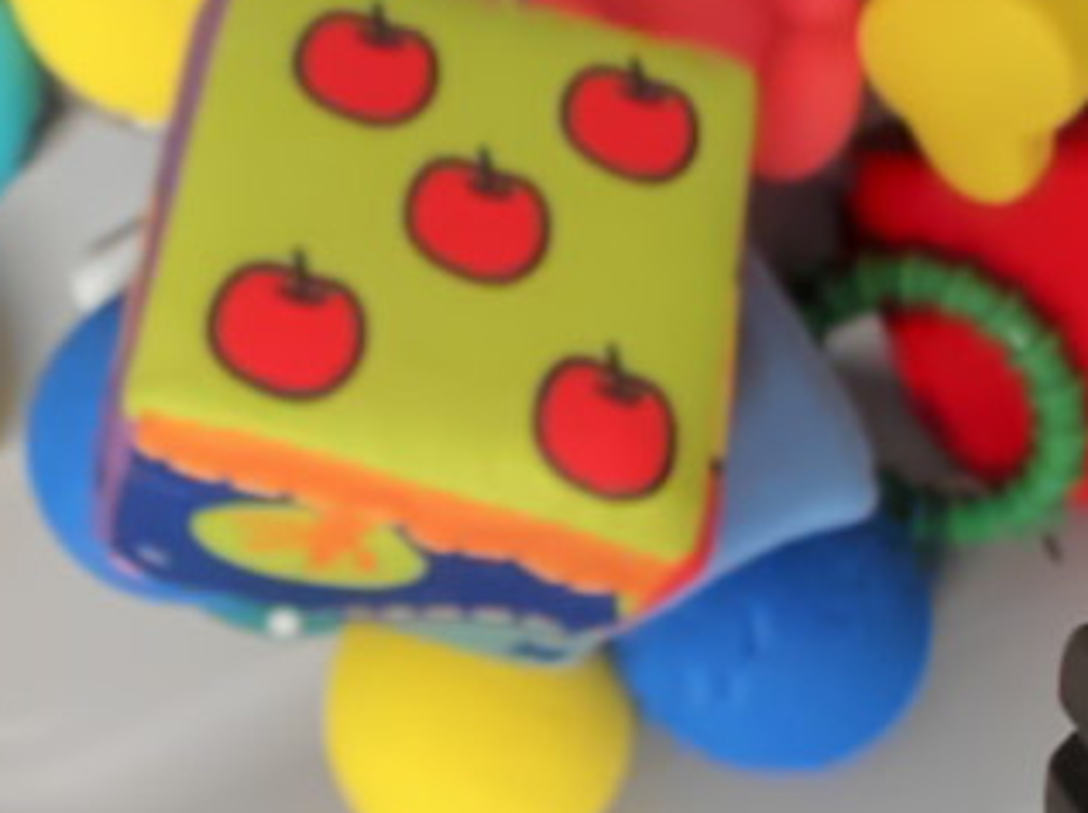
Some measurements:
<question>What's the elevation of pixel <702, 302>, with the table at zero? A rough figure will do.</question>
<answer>It's 117mm up.</answer>
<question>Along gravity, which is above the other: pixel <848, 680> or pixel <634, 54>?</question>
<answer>It's pixel <634, 54>.</answer>
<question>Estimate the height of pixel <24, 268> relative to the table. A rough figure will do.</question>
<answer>It's 0mm up.</answer>
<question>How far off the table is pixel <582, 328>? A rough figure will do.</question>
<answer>It's 124mm up.</answer>
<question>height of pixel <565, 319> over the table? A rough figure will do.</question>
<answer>Its height is 124mm.</answer>
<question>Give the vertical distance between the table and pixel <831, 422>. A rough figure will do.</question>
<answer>Its height is 65mm.</answer>
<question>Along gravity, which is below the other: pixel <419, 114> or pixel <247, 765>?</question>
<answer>It's pixel <247, 765>.</answer>
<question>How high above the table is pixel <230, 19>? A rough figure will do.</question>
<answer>Its height is 100mm.</answer>
